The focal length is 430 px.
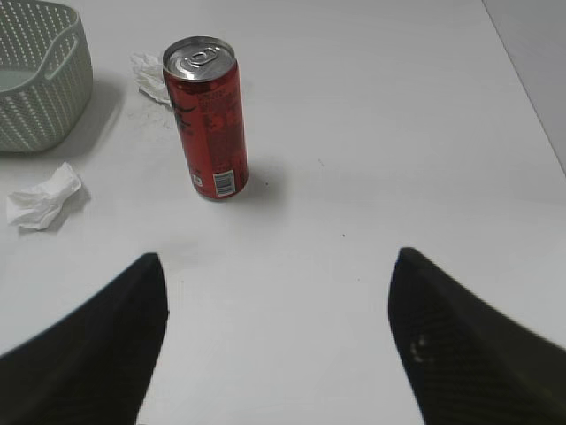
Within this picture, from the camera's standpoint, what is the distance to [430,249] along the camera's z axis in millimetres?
380

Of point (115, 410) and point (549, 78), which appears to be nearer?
point (115, 410)

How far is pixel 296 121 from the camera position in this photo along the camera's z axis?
0.481 meters

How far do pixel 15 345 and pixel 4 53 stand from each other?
1.177ft

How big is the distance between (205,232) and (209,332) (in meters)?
0.093

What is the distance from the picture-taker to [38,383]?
6.4 cm

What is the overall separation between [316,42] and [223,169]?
27.8 centimetres

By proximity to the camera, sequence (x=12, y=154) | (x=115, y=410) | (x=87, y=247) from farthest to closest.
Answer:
(x=12, y=154), (x=87, y=247), (x=115, y=410)

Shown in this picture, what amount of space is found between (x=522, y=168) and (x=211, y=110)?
31.3 cm

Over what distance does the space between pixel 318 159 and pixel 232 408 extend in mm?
244

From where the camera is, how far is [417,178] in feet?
1.407

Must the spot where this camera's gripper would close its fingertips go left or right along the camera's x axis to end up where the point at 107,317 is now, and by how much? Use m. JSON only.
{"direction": "left", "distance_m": 0.033}

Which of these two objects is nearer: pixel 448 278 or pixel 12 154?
pixel 448 278

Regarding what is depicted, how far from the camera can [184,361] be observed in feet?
1.061

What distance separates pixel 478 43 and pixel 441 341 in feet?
1.865

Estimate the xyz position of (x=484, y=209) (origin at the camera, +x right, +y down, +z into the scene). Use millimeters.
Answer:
(185, 12, 406)

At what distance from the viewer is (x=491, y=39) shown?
57.0 cm

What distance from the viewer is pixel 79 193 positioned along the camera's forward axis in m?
0.422

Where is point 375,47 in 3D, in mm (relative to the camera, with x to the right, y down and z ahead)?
(117, -193, 564)

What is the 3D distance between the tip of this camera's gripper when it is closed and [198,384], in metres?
0.229

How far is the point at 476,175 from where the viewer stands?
16.94 inches

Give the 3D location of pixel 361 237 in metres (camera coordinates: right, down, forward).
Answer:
(0.068, 0.037, 0.387)

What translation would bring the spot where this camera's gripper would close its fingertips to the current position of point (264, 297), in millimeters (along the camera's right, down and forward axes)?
(-15, 57, 233)

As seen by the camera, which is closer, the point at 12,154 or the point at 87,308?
the point at 87,308

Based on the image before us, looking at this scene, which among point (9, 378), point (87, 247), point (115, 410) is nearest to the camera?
point (9, 378)

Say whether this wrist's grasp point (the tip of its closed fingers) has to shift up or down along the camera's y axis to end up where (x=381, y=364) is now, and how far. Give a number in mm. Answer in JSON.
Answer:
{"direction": "down", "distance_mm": 98}

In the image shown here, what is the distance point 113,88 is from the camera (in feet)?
1.700
